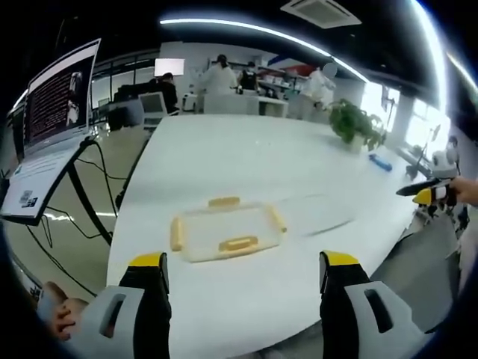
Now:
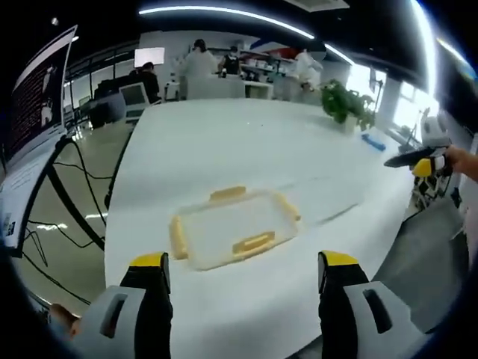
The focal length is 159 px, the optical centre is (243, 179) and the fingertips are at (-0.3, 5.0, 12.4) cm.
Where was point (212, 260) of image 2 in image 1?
[202, 255]
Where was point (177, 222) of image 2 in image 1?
[177, 220]
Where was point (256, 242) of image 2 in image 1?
[239, 244]
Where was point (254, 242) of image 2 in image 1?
[237, 244]
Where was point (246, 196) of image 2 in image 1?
[239, 206]
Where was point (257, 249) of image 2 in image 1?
[241, 251]
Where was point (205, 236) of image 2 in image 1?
[199, 235]
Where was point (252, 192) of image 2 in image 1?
[245, 203]
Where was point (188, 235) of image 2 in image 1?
[185, 232]
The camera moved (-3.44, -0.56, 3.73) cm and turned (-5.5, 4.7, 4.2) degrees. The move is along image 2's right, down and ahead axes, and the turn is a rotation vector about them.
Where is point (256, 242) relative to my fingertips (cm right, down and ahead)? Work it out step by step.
Same point in image 1: (239, 244)
Lens distortion: small
Corrected for the turn = (239, 244) rotated by (5.5, -4.7, -4.2) degrees = (230, 228)
Parallax in x = 230 - 256 = -26 px
Pixels from centre = 230 - 243 = -13 px
Depth = (focal length * move right - pixels from centre * move ahead) / parallax = (159 * (-3.44) - (-13) * 3.73) / (-26) = (-546.96 - (-48.49)) / (-26) = -498.47 / (-26) = 19.2 cm
Right of the camera ~ 1.6 cm
Down from the camera ~ 8.1 cm
Offset = (right, down, depth) - fingertips = (1.6, 8.1, 19.2) - (-0.3, 5.0, 12.4) = (1.9, 3.1, 6.8) cm
Would closing now pinch that exact spot? no
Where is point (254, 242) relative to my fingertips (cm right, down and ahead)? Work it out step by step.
Same point in image 1: (237, 244)
Lens distortion: small
Corrected for the turn = (237, 244) rotated by (5.5, -4.7, -4.2) degrees = (228, 228)
Parallax in x = 228 - 254 = -26 px
Pixels from centre = 228 - 243 = -15 px
Depth = (focal length * move right - pixels from centre * move ahead) / parallax = (159 * (-3.44) - (-15) * 3.73) / (-26) = (-546.96 - (-55.95)) / (-26) = -491.01 / (-26) = 18.9 cm
Right of the camera ~ 1.3 cm
Down from the camera ~ 7.9 cm
Offset = (right, down, depth) - fingertips = (1.3, 7.9, 18.9) - (-0.3, 5.0, 12.4) = (1.6, 2.9, 6.5) cm
Would closing now pinch that exact spot? no
